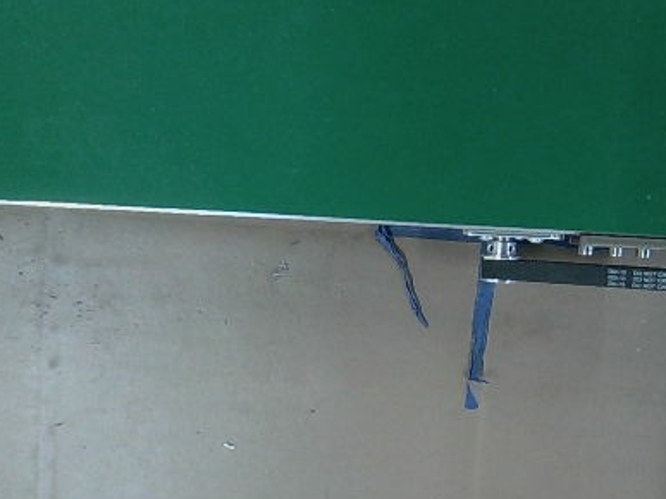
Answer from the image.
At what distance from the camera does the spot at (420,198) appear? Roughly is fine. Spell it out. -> thirty-eight centimetres
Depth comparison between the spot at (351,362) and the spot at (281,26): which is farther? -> the spot at (351,362)
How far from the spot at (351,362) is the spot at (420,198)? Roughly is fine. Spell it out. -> twelve centimetres
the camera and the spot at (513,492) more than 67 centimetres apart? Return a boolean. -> false
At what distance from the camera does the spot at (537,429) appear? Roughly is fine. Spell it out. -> forty-five centimetres
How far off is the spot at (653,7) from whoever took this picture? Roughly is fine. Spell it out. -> thirty-seven centimetres
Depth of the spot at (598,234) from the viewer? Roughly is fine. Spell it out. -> thirty-eight centimetres
